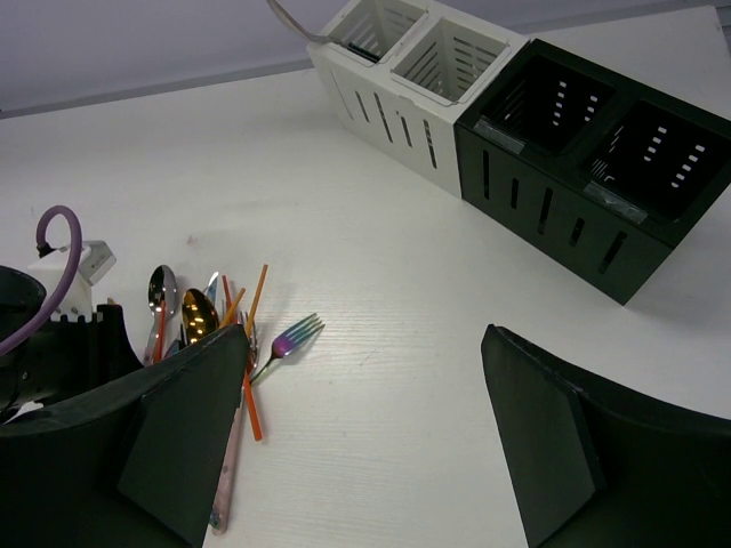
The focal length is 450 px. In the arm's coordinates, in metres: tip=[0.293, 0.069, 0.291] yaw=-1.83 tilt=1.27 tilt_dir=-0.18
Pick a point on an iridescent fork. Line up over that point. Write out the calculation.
Iridescent fork: pixel (292, 339)
Going straight down, the gripper lands at: (442, 417)
Gap right in the picture: about -0.147 m
Gap up in the picture: about 0.078 m
Picture right, in the arm's axes = (cos(yaw), sin(yaw)) = (cos(-1.83), sin(-1.83)) = (-0.256, -0.967)
Picture up, in the arm's axes = (-sin(yaw), cos(yaw)) = (0.967, -0.256)
Move = gap right * picture right + gap up * picture up = -0.147 * (-0.256, -0.967) + 0.078 * (0.967, -0.256) = (0.113, 0.122) m
Goal = tip + move = (0.293, 0.069) + (0.113, 0.122) = (0.406, 0.191) m
Length of the move = sqrt(0.113^2 + 0.122^2) = 0.166 m
Already lined up (within 0.02 m)? 0.166 >= 0.02, so no
